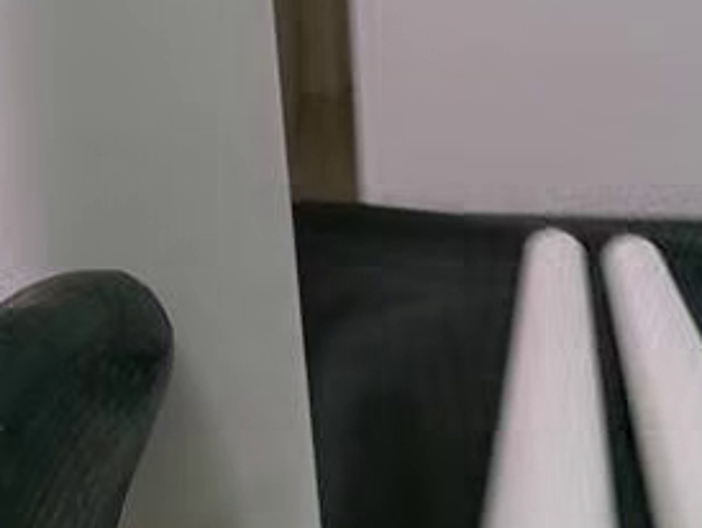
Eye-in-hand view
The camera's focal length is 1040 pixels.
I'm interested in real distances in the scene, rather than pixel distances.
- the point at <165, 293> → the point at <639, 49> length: 50 cm
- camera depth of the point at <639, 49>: 55 cm
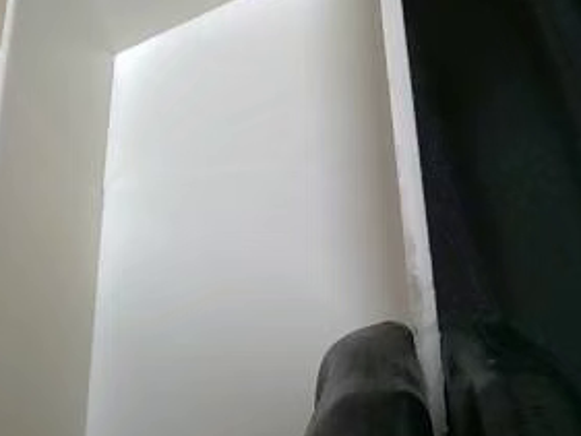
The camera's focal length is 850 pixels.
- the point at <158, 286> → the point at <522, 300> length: 7 cm
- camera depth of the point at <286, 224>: 17 cm
